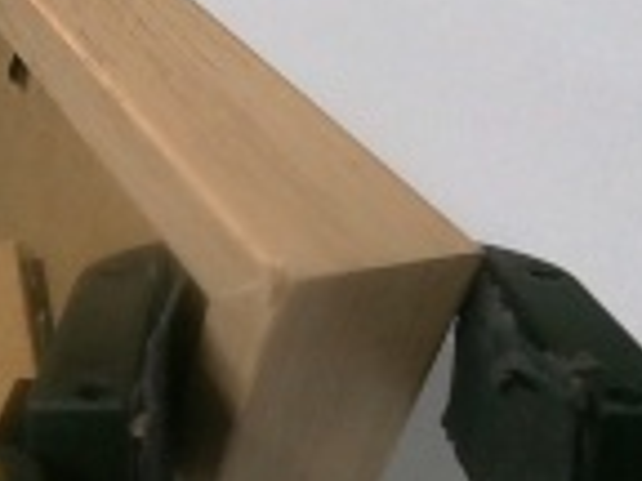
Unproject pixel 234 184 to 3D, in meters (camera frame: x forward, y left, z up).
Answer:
(0.091, 0.008, 0.005)

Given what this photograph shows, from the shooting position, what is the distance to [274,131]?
10.5 centimetres

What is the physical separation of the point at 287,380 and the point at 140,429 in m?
0.02

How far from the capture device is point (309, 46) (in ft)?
1.00

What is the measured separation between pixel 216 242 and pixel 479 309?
26 millimetres

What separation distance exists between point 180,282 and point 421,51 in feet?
0.71

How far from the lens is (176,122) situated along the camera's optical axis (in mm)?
99

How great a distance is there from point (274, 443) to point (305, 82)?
8.33 inches

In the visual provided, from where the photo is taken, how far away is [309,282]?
83 millimetres

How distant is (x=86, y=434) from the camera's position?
68mm

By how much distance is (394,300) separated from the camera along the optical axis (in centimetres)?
9.1

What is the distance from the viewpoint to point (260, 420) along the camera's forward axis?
0.09 meters

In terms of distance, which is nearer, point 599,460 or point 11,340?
point 599,460

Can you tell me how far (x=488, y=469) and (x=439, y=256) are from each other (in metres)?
0.02

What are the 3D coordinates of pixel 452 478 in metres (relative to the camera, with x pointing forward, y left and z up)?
(0.195, -0.026, -0.048)

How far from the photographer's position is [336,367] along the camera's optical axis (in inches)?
3.55

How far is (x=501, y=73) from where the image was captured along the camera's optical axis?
282 millimetres

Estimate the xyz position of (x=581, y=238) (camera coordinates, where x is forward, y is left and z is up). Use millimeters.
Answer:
(235, -60, 0)

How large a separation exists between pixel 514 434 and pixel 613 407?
14mm
